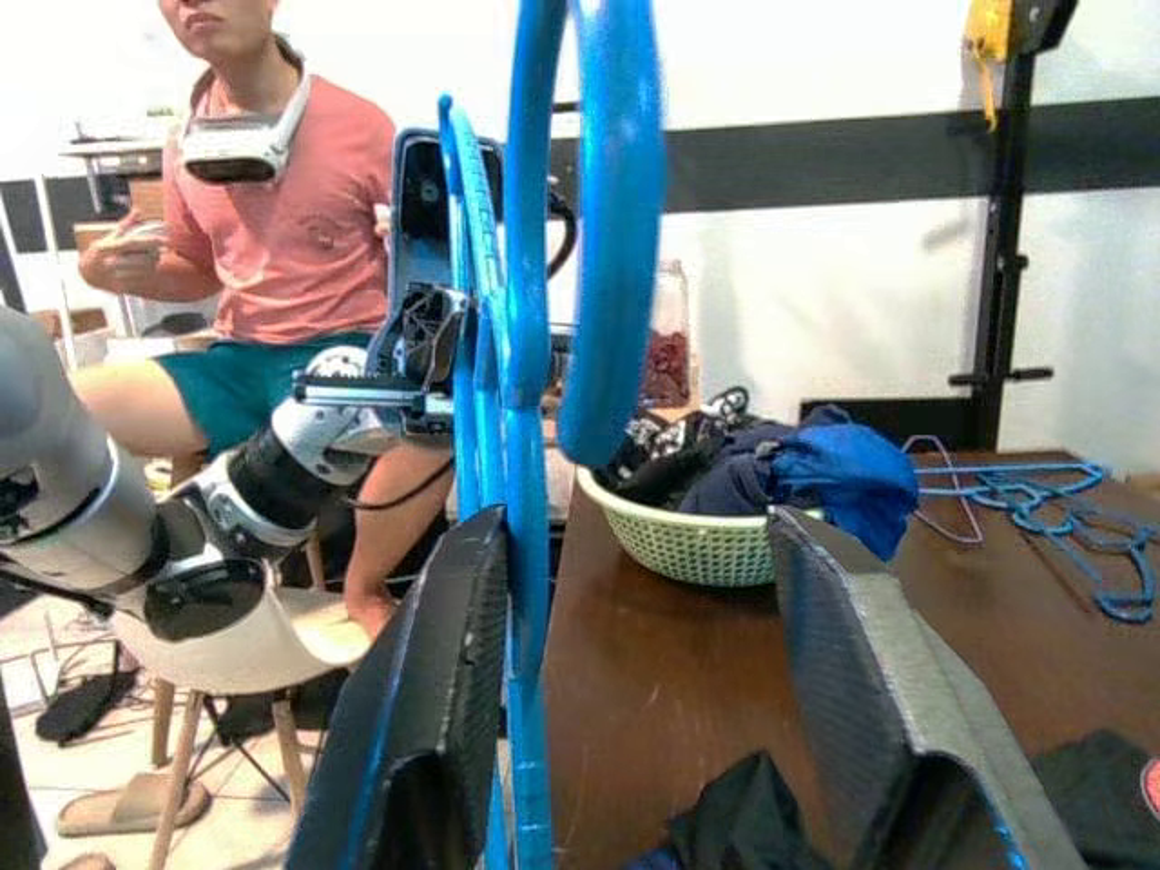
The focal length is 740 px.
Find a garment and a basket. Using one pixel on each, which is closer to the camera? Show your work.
Garment: at (292, 249), depth ≈ 109.7 cm
Basket: at (702, 551), depth ≈ 60.0 cm
Compare the depths: 60.0 < 109.7
Answer: basket
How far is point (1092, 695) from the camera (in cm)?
45.0
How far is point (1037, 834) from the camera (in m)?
0.060
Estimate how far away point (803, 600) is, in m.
0.094
